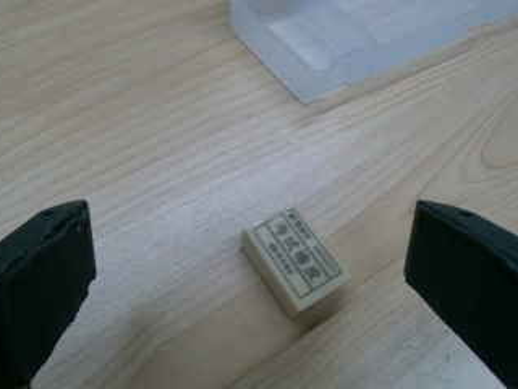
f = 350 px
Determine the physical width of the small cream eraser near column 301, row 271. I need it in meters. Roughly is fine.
roughly 0.02 meters
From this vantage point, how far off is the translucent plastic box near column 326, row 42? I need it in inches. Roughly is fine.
roughly 8 inches
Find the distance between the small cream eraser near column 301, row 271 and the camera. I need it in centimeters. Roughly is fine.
roughly 11 centimeters
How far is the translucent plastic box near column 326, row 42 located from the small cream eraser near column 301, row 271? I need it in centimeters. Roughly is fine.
roughly 14 centimeters
